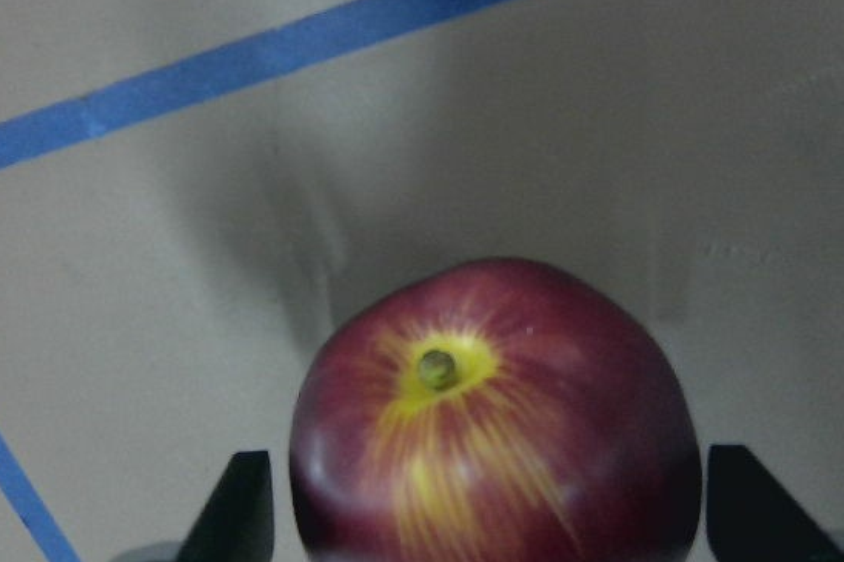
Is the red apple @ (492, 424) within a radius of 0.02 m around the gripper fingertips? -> No
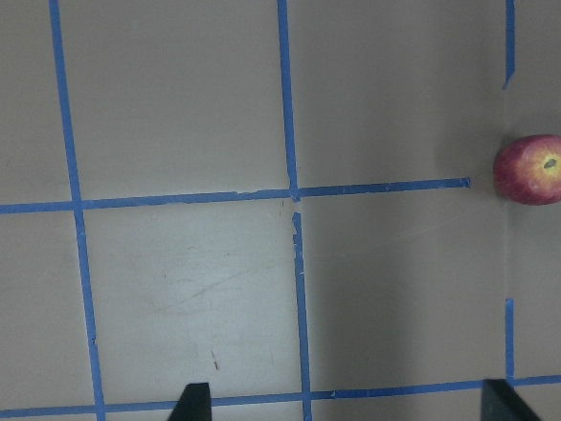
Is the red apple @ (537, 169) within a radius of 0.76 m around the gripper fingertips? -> Yes
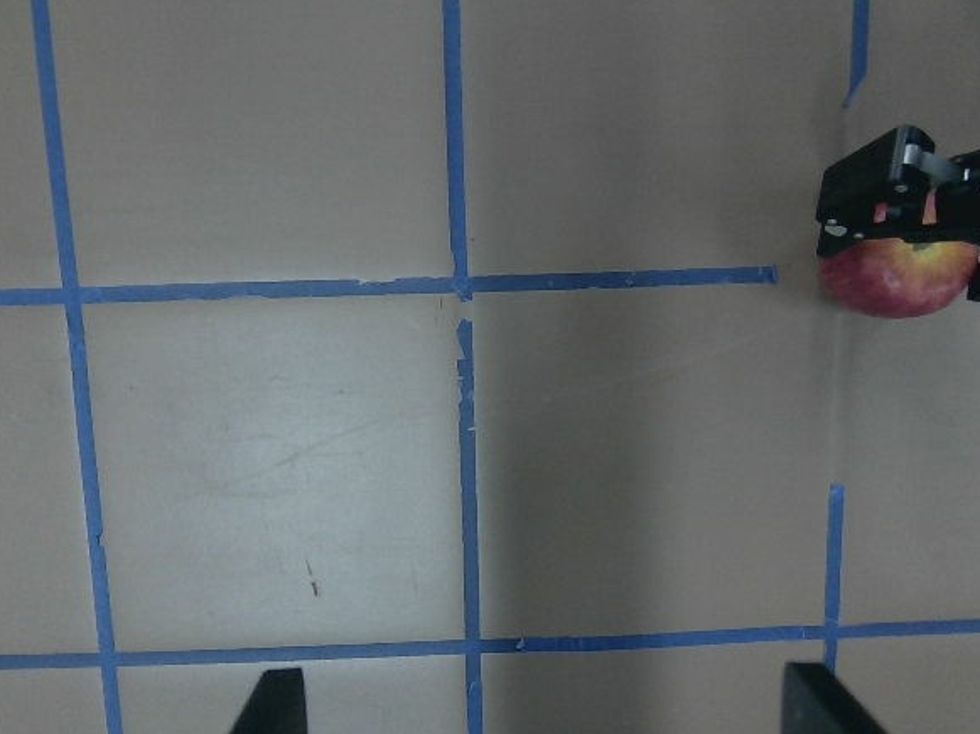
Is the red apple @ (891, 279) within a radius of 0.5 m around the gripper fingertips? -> Yes
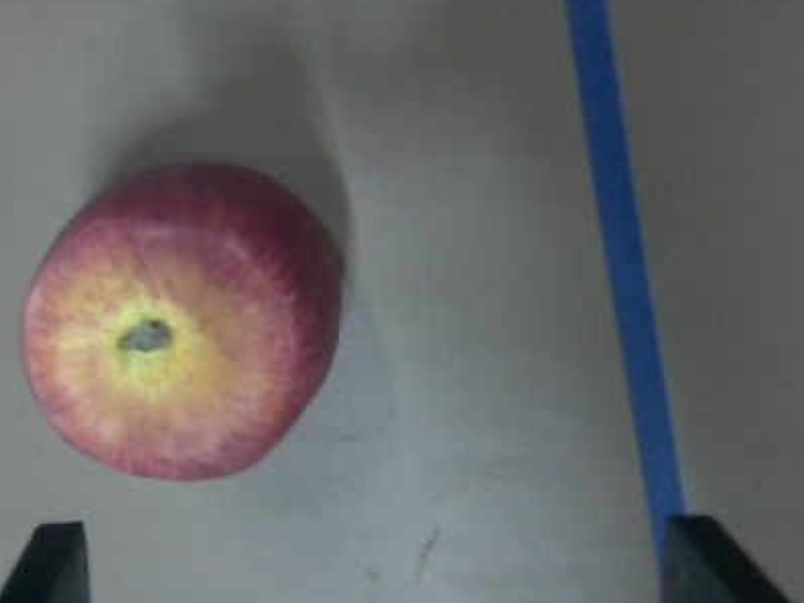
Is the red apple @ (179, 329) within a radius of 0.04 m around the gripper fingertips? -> No
